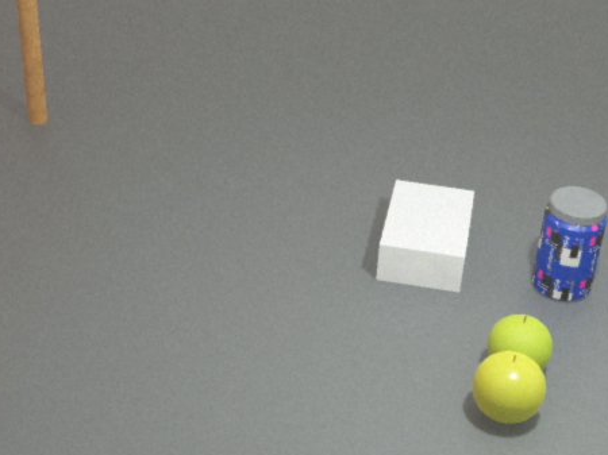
| estimated depth of the point at (496, 347) | 1.29 m. |
| distance camera to the box located at (426, 236) | 1.45 m. |
| the jar located at (569, 243) observed depth | 1.39 m. |
| the point at (431, 284) depth from viewpoint | 1.45 m. |
| the point at (391, 266) depth (from camera) | 1.45 m. |
| which farther the point at (547, 362) or the point at (487, 263) | The point at (487, 263). |
| viewer distance to the point at (522, 419) | 1.23 m. |
| the point at (585, 246) camera range | 1.39 m. |
